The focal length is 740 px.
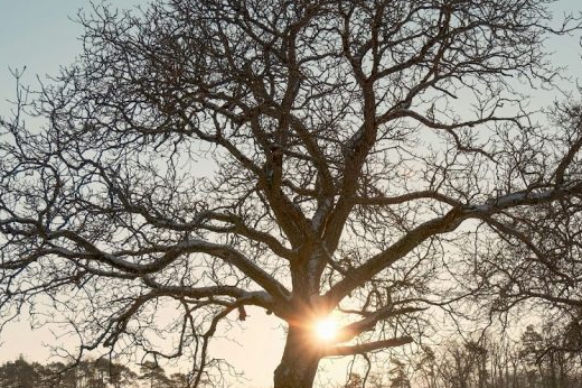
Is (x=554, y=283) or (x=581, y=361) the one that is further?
(x=581, y=361)

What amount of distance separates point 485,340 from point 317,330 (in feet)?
12.4

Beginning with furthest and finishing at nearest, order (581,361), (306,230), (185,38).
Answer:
(581,361) > (306,230) > (185,38)

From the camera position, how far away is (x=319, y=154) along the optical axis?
36.7ft

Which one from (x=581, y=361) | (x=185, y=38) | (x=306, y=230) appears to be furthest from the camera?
(x=581, y=361)

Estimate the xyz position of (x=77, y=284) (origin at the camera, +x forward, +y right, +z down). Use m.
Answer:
(11.29, -3.12, 1.35)

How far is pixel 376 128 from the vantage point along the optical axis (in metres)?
12.1

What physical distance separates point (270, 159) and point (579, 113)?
453 centimetres

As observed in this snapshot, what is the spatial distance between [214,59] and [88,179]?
2466 millimetres

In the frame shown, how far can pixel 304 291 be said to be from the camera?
39.7ft

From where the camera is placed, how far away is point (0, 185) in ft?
34.8

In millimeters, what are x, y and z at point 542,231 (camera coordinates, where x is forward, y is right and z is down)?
(10095, 3525, 517)

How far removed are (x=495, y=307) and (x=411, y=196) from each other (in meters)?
4.98

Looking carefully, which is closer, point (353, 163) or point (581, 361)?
point (353, 163)

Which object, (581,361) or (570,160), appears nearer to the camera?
(570,160)

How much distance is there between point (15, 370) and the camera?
64.8 m

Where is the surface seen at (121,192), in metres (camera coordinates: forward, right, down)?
(10.64, -2.33, -0.01)

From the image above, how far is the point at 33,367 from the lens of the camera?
63189 mm

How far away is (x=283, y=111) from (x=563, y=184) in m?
4.04

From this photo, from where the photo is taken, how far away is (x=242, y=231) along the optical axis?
39.7 ft

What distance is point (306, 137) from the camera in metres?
10.9

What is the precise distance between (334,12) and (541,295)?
8.75m

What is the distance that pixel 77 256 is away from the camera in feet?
36.2
